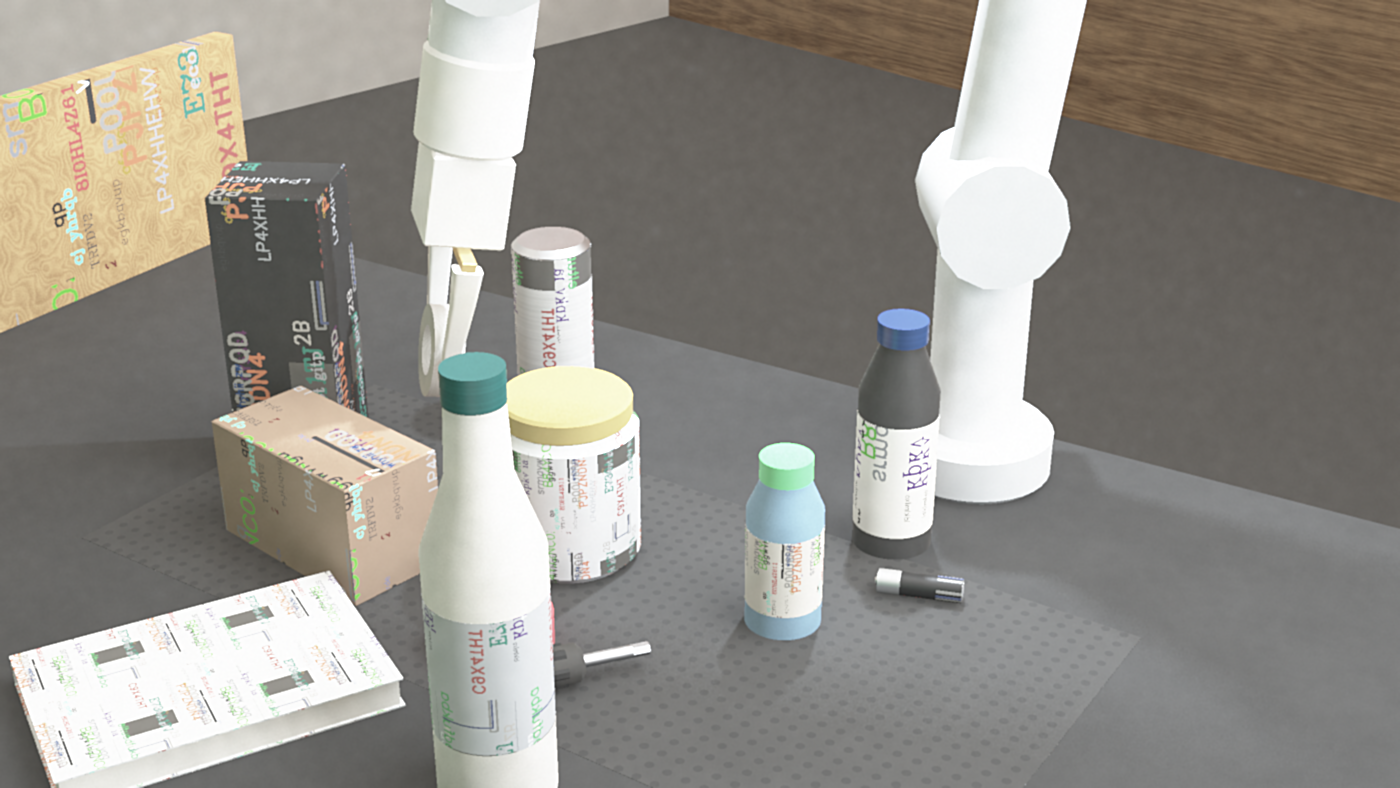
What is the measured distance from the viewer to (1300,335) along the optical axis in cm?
307.5

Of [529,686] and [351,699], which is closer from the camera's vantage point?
[529,686]

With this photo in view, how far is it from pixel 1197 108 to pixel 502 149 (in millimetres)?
3189

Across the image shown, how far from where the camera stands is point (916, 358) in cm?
102.8

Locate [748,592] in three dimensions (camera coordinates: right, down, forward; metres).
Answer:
(0.027, 0.112, 0.998)

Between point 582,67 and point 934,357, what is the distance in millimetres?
3575

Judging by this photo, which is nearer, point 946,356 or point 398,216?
point 946,356

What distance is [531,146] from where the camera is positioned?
13.135ft

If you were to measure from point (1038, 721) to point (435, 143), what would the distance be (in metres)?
0.475

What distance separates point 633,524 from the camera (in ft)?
3.463

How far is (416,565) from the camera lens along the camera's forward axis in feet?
3.461

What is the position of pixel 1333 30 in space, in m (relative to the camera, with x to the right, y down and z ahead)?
(1.314, -0.754, 3.663)

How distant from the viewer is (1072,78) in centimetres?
415.6

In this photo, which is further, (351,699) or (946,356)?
(946,356)

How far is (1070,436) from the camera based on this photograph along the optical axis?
2735mm

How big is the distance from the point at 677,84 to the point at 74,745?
12.134ft

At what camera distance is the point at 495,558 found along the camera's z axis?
31.36 inches
